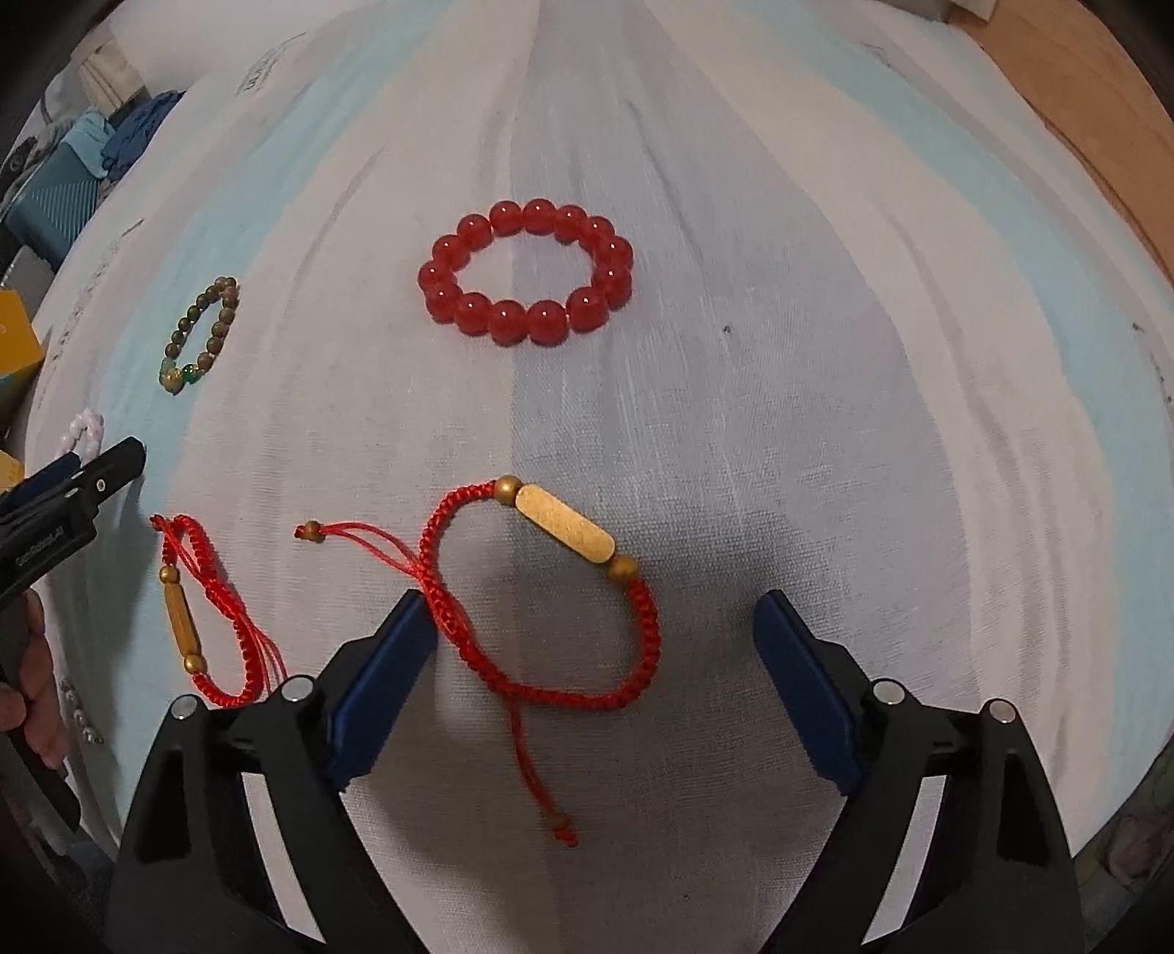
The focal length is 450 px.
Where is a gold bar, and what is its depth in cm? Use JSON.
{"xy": [540, 505], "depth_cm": 11.8}
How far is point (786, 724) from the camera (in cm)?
10.5
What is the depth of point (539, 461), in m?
0.129
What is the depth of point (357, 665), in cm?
7.7
